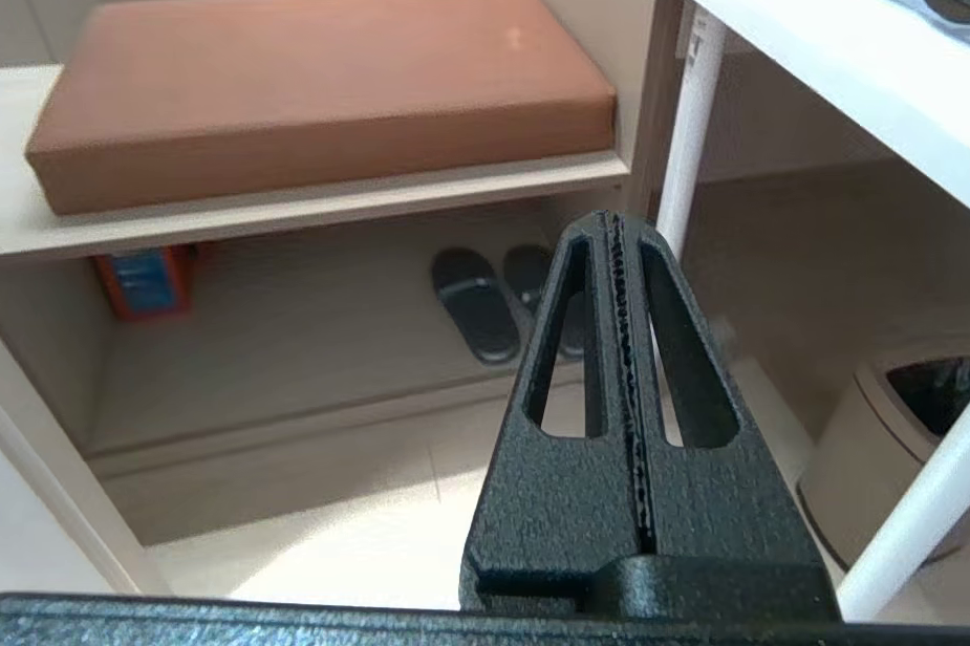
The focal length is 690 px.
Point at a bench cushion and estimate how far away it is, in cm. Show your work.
Pixel: (231, 93)
Opposite edges: (40, 114), (581, 50)
Apparent span = √((581 - 40)² + (114 - 50)²) = 545 px
Physical span ≈ 68.1 cm
Depth = focal length × physical span / apparent span = 690 × 68.1 / 545 = 86.2 cm
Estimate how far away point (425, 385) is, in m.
1.09
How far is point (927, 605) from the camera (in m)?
0.93
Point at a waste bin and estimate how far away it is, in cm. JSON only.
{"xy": [892, 377], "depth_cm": 89.7}
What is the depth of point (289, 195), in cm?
83.3
